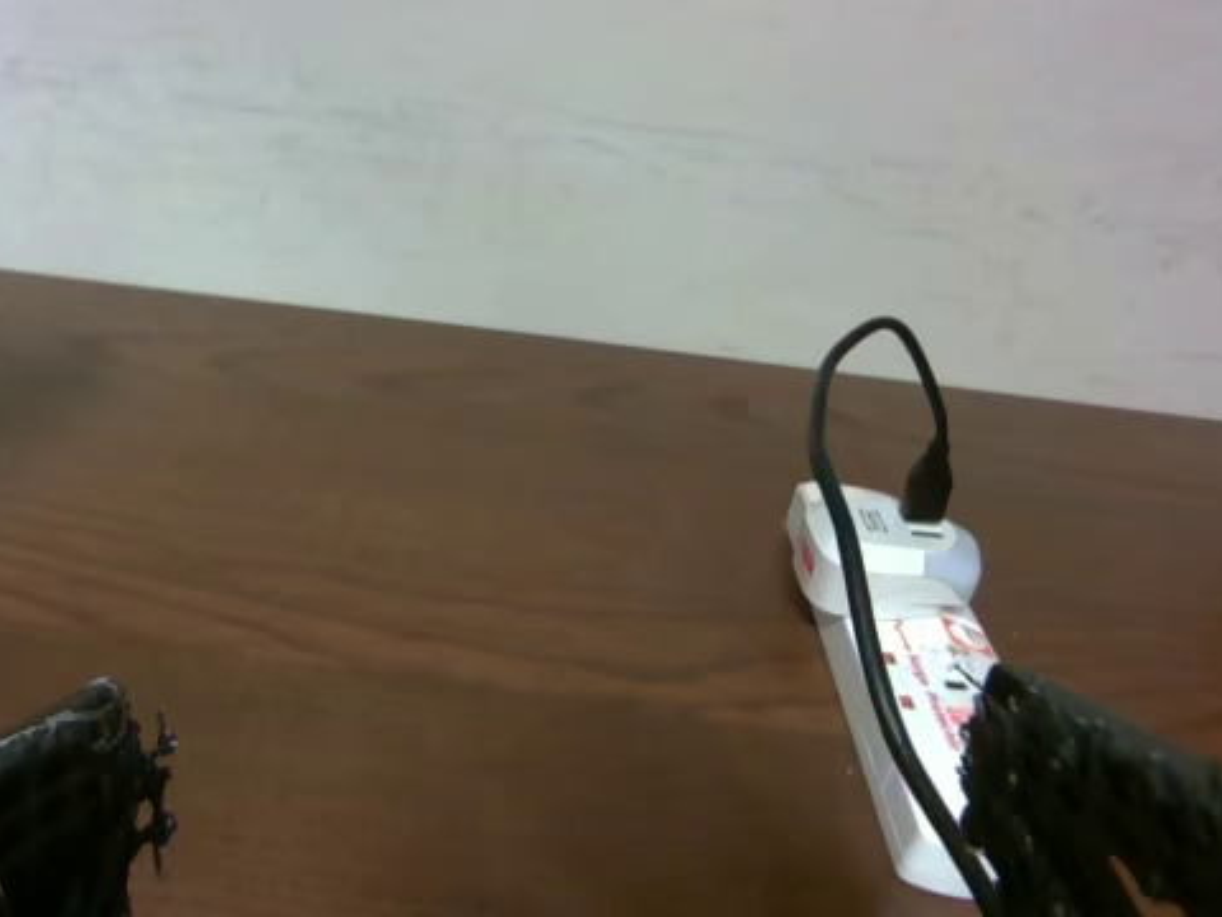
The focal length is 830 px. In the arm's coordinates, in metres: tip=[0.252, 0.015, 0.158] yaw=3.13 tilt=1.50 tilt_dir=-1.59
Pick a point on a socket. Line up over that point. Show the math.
Socket: at (915, 689)
Spot straight below the gripper: below the picture
Gap right in the picture ≈ 0.143 m
Gap up in the picture ≈ 0.150 m
Picture right, in the arm's axes = (cos(yaw), sin(yaw)) = (cos(3.13), sin(3.13)) = (-1.000, 0.012)
Picture up, in the arm's axes = (-sin(yaw), cos(yaw)) = (-0.012, -1.000)
Move = gap right × picture right + gap up × picture up = 0.143 × (-1.000, 0.012) + 0.150 × (-0.012, -1.000) = (-0.145, -0.148) m
Goal = tip + move = (0.252, 0.015) + (-0.145, -0.148) = (0.107, -0.133) m
Length of the move = √((-0.145)² + (-0.148)²) = 0.207 m
Lined up before moving (within 0.02 m)? 0.207 ≥ 0.02, so no
